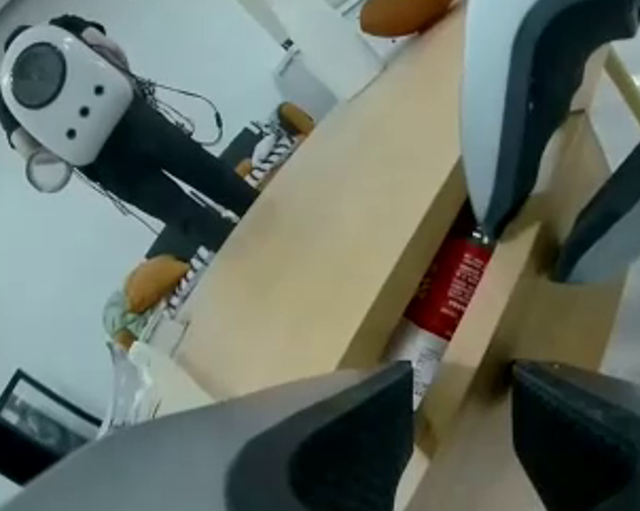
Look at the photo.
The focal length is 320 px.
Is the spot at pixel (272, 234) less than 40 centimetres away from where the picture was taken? yes
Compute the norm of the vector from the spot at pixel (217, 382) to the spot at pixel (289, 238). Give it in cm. 11.5 centimetres
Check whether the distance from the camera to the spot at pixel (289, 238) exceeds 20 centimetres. yes
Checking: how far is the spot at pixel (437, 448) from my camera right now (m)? 0.092 metres
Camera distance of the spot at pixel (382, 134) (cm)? 23.7 centimetres
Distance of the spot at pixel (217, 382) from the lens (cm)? 21.4 centimetres
